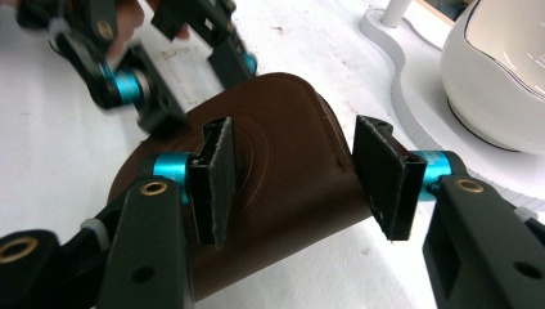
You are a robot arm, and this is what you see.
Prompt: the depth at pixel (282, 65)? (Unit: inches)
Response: Approximately 9.8 inches.

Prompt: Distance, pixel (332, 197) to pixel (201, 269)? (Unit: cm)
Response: I get 5.0 centimetres.

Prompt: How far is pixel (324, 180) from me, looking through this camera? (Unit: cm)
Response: Estimated at 8.8 centimetres.

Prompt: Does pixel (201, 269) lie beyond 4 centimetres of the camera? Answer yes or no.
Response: Yes

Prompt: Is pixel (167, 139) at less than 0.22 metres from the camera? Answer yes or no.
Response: Yes

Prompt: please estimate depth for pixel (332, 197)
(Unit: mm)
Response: That's 87 millimetres.

